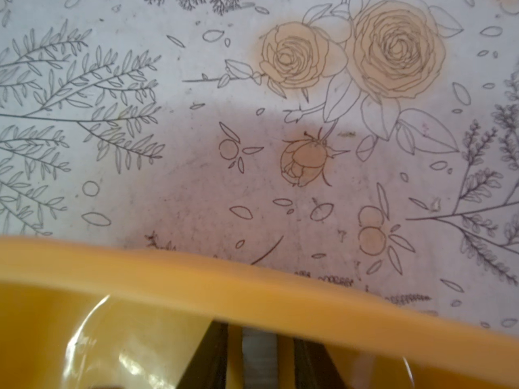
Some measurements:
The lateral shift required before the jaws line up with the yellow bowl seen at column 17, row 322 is 6.8 centimetres left.
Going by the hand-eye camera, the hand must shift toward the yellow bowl up.
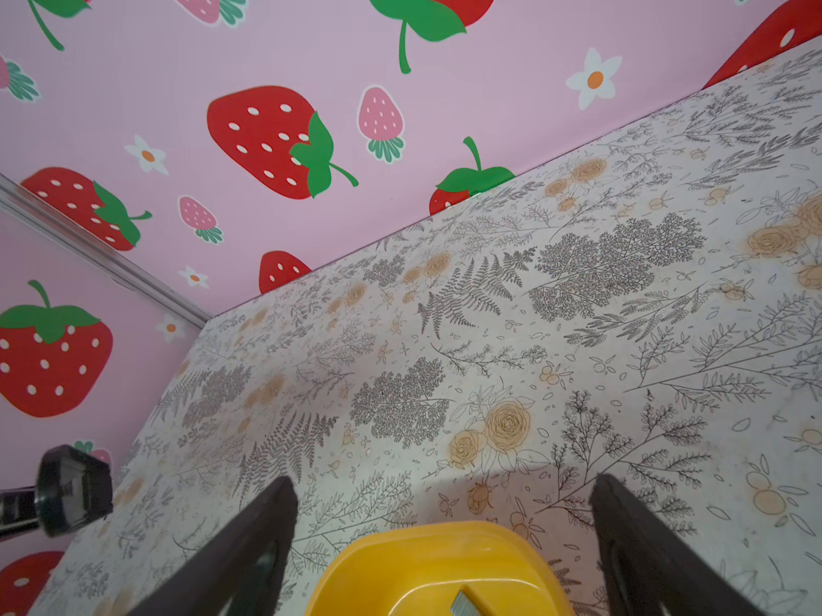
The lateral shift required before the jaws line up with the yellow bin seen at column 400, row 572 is 2.8 centimetres left.
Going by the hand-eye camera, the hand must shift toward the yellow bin down.
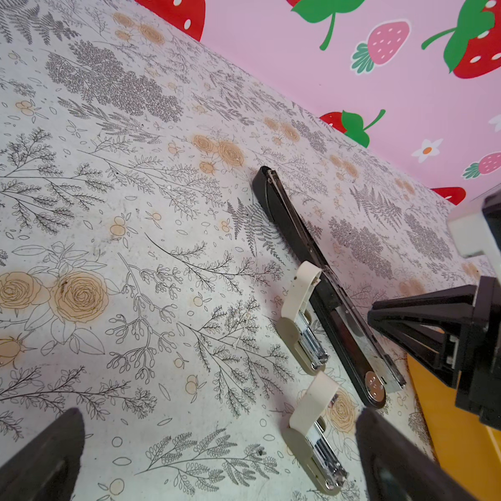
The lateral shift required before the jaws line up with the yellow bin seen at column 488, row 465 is 25.2 centimetres right.
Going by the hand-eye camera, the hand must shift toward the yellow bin down.
